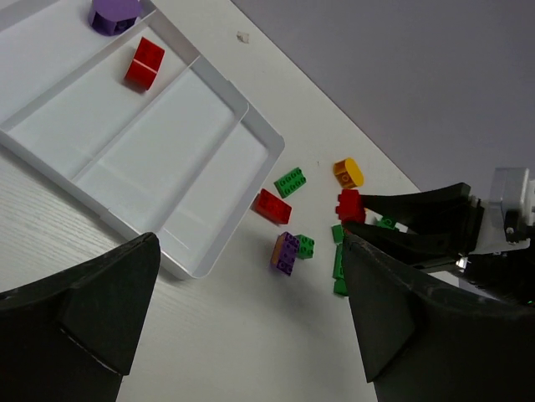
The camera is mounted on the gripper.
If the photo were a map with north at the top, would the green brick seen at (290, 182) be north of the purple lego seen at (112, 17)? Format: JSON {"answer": "no"}
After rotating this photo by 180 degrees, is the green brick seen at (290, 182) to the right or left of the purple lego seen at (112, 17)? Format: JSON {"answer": "left"}
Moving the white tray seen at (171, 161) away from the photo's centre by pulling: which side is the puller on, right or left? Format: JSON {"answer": "left"}
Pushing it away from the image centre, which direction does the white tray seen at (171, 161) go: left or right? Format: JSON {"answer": "left"}
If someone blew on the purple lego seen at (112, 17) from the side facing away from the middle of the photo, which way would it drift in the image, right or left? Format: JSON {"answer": "right"}
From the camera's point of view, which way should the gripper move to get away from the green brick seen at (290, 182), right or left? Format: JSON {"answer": "left"}
